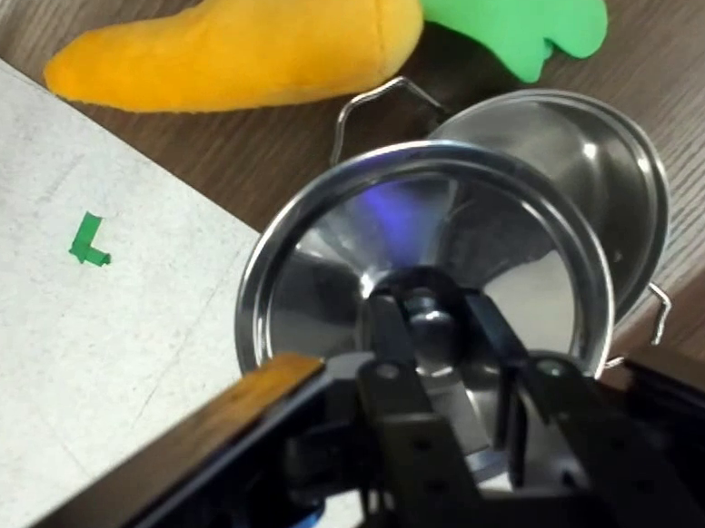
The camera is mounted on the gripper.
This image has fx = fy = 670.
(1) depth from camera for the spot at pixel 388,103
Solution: Roughly 22.1 centimeters from the viewpoint.
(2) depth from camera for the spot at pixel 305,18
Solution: Roughly 17.5 centimeters from the viewpoint.
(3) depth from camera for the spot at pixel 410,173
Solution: Roughly 16.6 centimeters from the viewpoint.
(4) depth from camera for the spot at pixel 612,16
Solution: Roughly 21.9 centimeters from the viewpoint.
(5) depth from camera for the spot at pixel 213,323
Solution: Roughly 99.6 centimeters from the viewpoint.
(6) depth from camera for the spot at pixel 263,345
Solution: Roughly 17.7 centimeters from the viewpoint.
